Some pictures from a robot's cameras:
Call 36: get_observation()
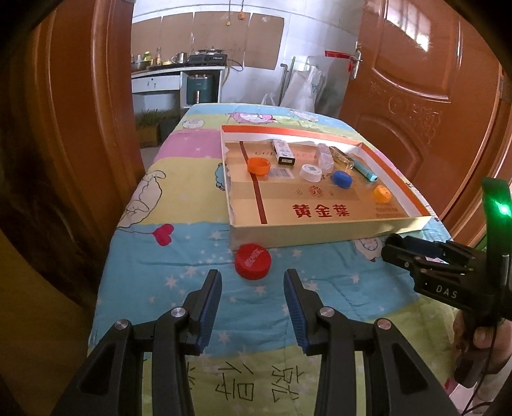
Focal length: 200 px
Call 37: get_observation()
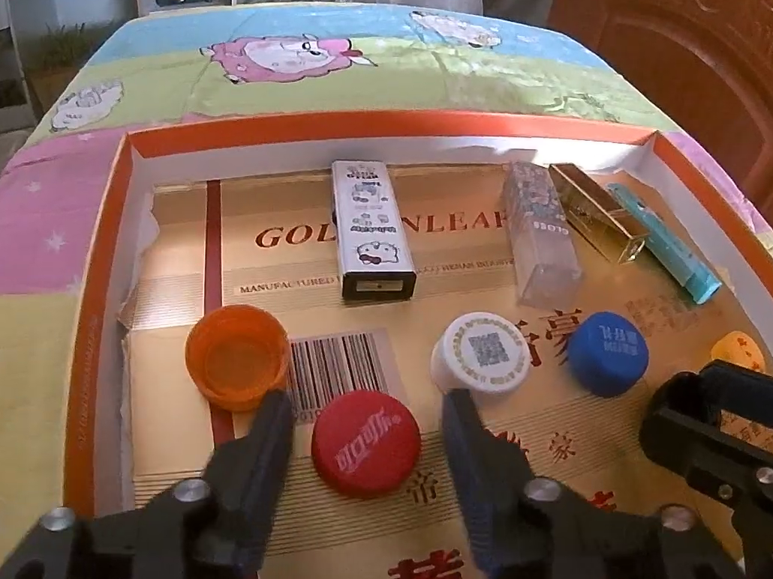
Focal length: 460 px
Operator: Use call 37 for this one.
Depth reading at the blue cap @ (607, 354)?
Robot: 13.8 centimeters
